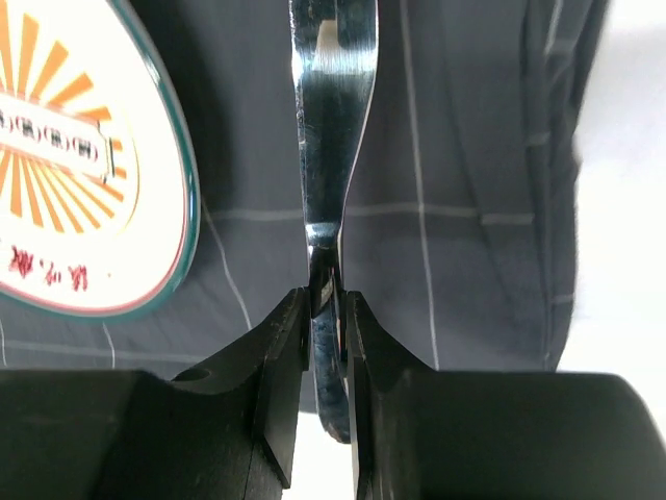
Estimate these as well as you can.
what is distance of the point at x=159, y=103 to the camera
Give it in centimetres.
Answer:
14.3 cm.
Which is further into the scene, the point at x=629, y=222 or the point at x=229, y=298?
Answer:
Probably the point at x=229, y=298.
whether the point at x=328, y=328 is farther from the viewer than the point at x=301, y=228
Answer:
No.
